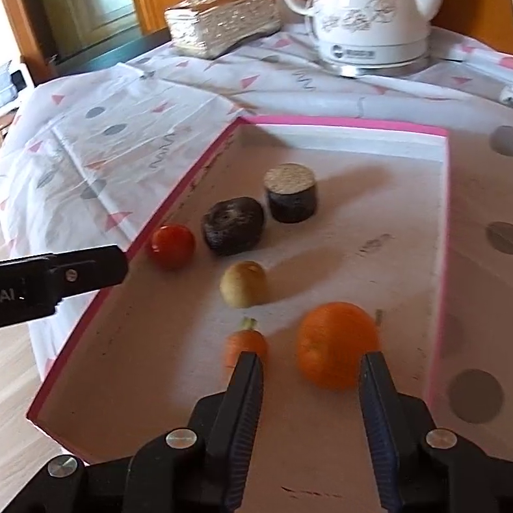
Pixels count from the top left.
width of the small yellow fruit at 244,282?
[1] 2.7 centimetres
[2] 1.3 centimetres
[1]
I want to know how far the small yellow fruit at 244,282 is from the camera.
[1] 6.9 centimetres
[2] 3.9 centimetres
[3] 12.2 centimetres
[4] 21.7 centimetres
[4]
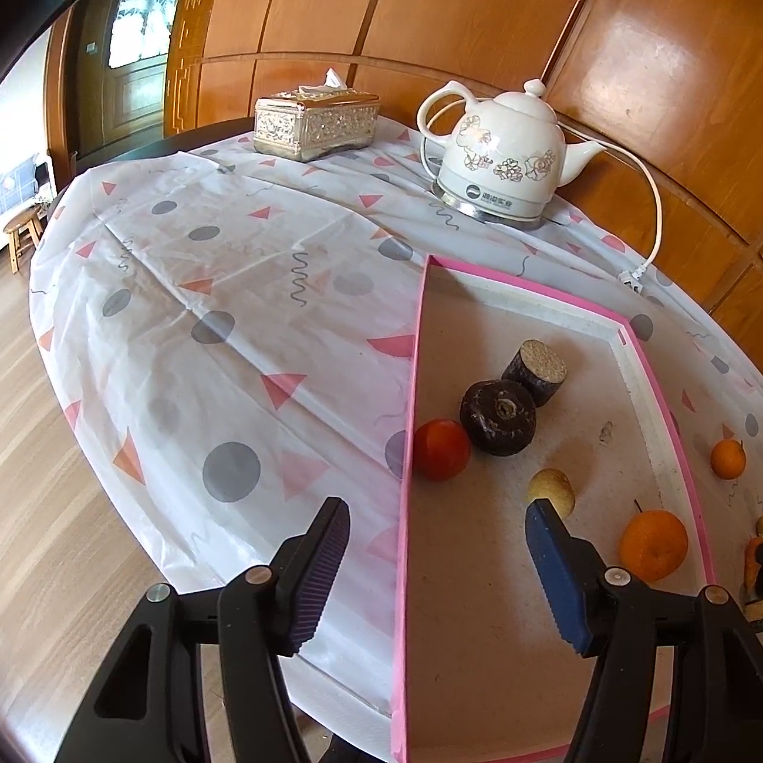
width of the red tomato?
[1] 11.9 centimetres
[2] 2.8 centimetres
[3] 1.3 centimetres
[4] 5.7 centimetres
[2]
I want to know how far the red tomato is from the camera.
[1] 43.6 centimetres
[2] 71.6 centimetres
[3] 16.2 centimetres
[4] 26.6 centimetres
[3]
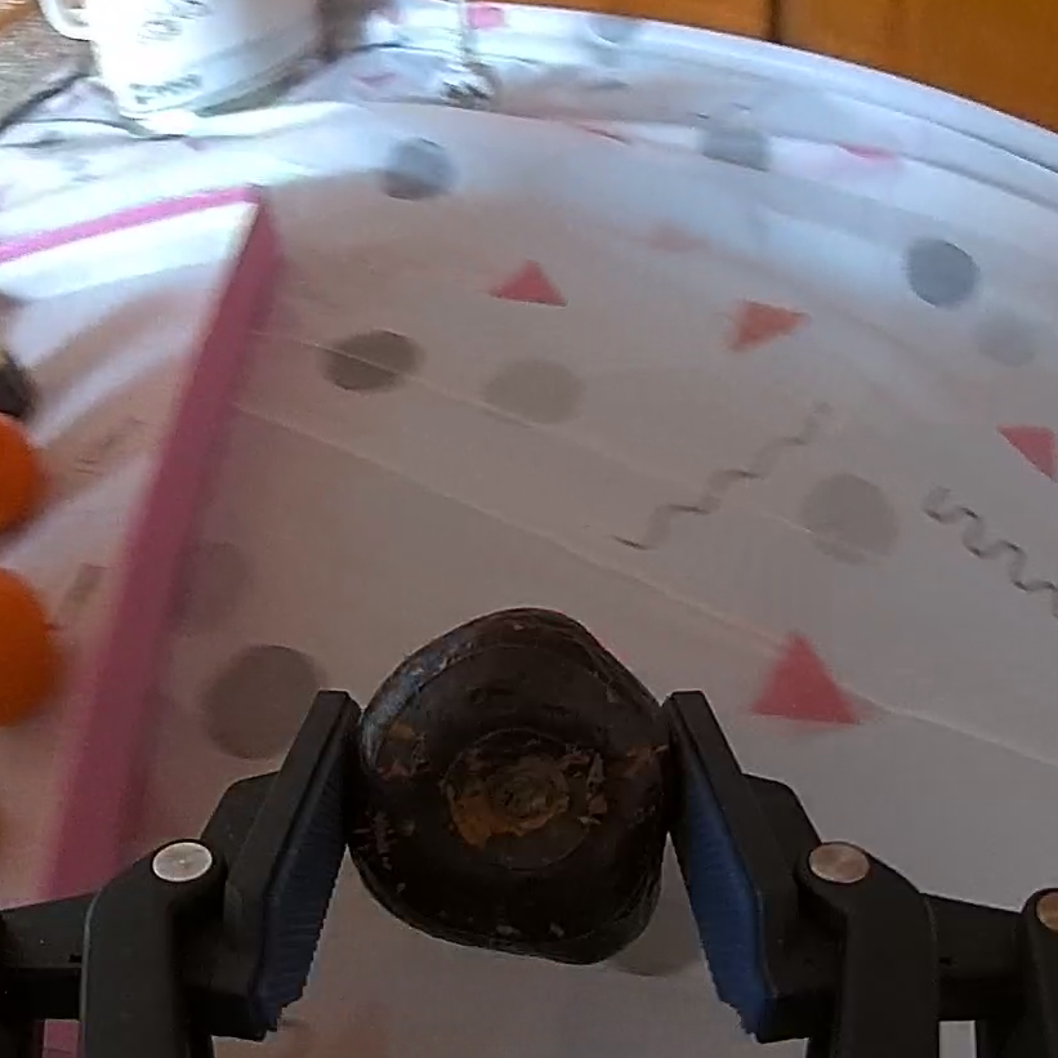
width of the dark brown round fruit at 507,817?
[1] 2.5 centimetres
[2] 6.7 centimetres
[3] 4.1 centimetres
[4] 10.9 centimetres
[3]
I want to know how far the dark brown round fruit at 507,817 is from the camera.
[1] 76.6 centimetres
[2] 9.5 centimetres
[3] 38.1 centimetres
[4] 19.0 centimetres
[2]
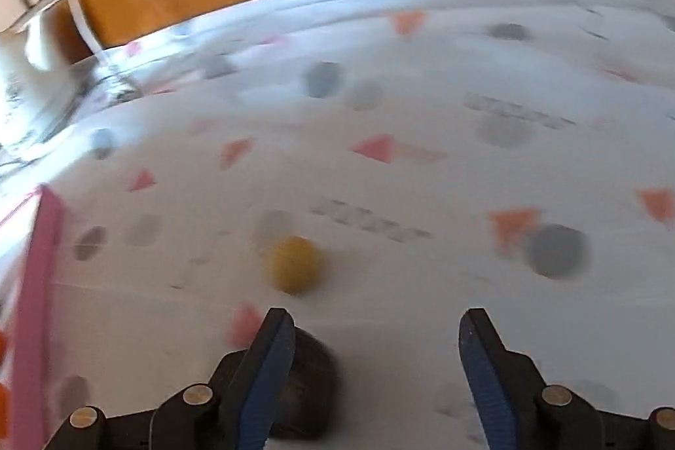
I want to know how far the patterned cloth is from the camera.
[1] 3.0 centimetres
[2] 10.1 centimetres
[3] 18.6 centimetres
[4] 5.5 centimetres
[3]
